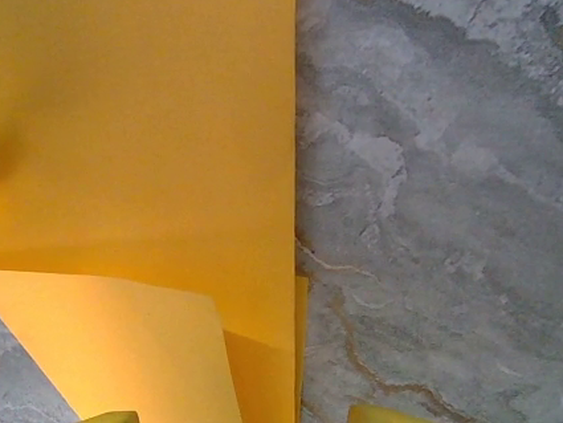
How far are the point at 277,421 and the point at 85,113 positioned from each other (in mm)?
95

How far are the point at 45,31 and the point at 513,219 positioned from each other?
131mm

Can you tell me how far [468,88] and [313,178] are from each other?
37 millimetres

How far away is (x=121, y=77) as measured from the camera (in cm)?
13.5

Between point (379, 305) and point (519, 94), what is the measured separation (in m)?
0.05

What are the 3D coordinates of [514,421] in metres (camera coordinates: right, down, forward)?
(0.046, 0.041, 0.103)

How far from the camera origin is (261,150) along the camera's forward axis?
0.400ft

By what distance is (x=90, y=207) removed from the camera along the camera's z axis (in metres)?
0.14

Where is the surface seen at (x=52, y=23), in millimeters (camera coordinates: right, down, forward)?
(-65, -53, 144)

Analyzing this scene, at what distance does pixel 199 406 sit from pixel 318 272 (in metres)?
0.05

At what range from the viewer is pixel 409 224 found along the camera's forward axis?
0.11 m

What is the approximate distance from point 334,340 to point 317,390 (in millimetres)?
13

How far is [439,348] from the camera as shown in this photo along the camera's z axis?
4.30 inches

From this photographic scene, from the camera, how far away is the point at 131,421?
8.3 cm

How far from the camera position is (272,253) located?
4.76 inches

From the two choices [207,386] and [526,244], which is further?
[207,386]

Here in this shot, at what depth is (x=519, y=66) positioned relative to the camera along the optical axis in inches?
4.08

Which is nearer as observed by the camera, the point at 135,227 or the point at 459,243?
the point at 459,243

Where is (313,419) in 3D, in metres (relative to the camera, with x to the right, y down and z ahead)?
(0.007, 0.049, 0.120)

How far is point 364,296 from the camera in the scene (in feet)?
0.38

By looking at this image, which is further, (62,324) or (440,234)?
(62,324)
